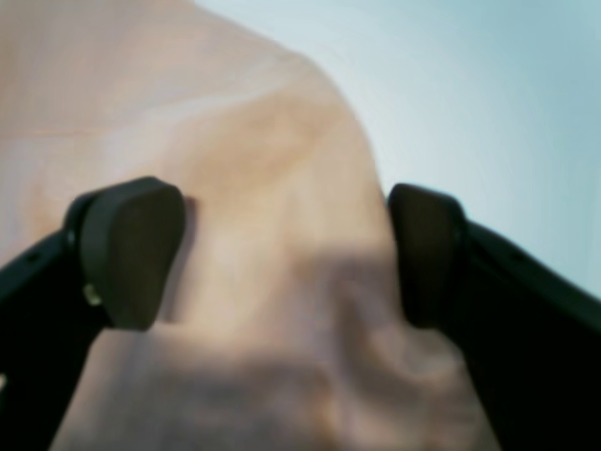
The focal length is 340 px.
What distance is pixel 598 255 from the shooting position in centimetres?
12.9

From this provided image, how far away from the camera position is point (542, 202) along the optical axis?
13.5cm

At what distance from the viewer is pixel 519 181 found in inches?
5.43

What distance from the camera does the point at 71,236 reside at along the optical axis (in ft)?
0.21
